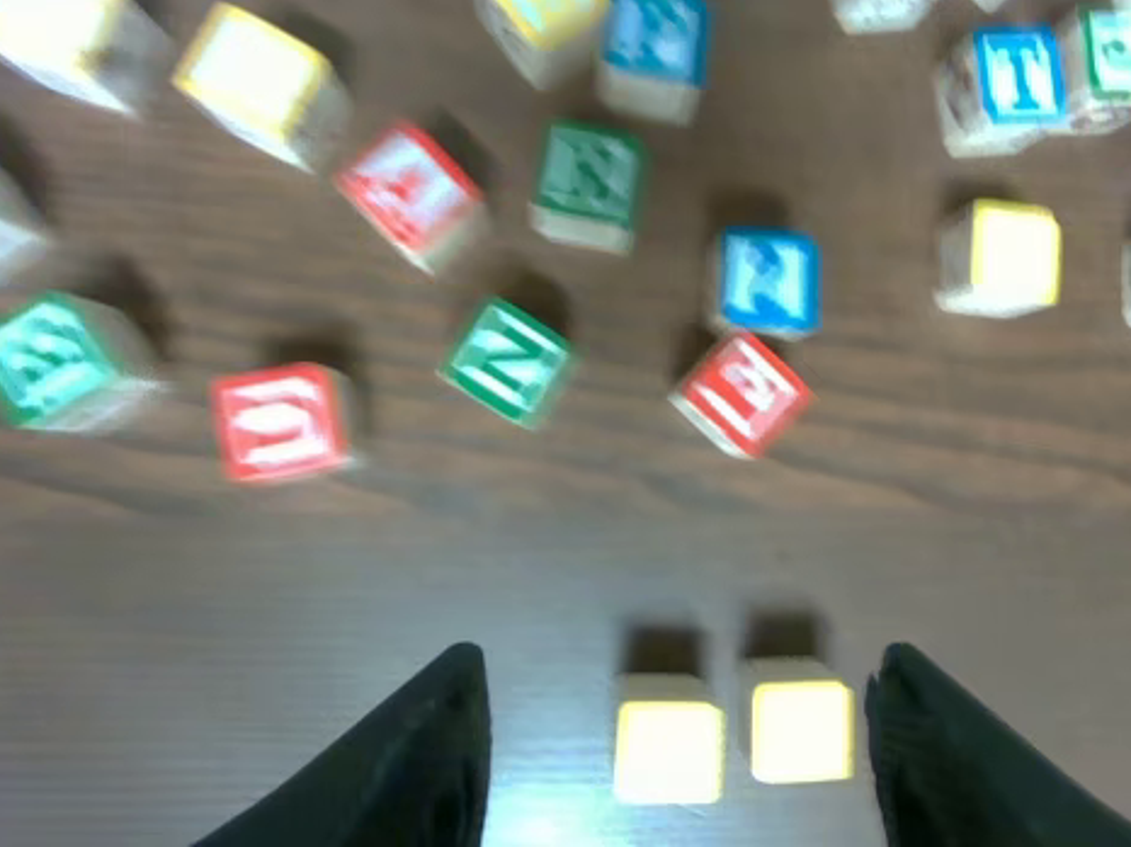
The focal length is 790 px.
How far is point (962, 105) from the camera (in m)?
0.28
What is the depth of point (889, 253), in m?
0.29
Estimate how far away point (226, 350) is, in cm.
25.7
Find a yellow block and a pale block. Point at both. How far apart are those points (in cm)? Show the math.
Yellow block: pixel (1015, 251), depth ≈ 26.5 cm
Pale block: pixel (671, 739), depth ≈ 24.1 cm
Gap in the image plane ≈ 19.4 cm
Depth gap = 26.5 - 24.1 = 2.4 cm
Total distance = √(gap in the image plane² + depth gap²) = √(19.4² + 2.4²) = 19.5 cm
